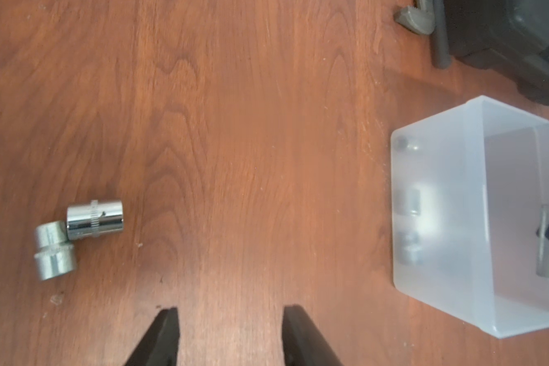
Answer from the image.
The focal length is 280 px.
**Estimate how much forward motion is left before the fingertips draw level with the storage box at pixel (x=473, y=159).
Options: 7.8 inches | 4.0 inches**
4.0 inches

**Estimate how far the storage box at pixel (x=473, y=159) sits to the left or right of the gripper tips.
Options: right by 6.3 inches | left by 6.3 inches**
right by 6.3 inches

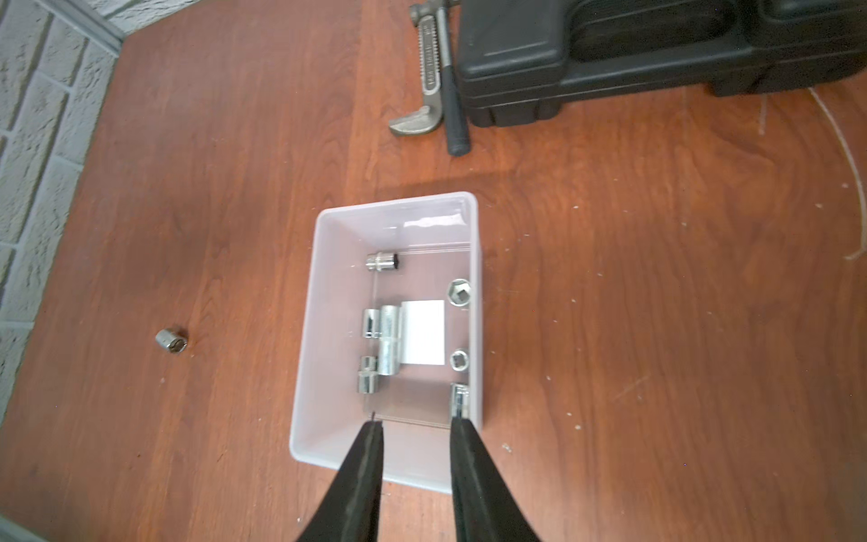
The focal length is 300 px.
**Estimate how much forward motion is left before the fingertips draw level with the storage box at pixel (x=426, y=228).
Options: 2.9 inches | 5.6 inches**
5.6 inches

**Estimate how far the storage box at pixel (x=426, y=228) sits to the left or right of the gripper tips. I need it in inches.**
Right by 0.1 inches

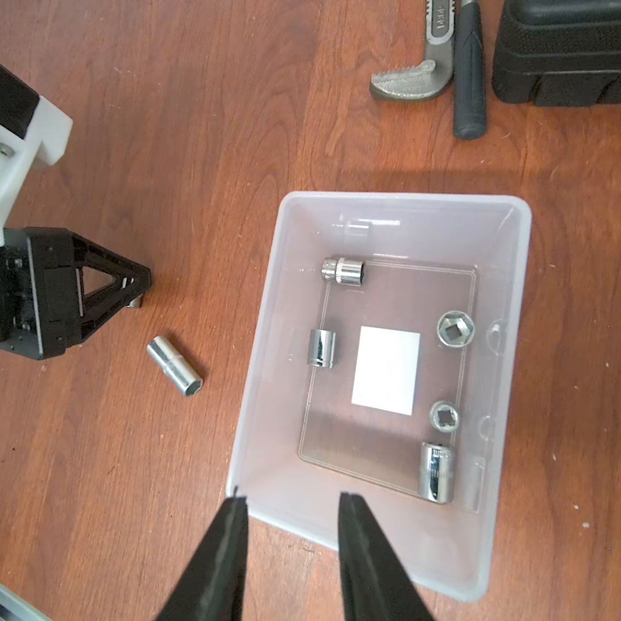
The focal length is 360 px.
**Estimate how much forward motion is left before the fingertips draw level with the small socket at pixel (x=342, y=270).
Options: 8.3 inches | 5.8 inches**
5.8 inches

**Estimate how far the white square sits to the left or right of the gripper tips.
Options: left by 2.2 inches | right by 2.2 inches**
right by 2.2 inches

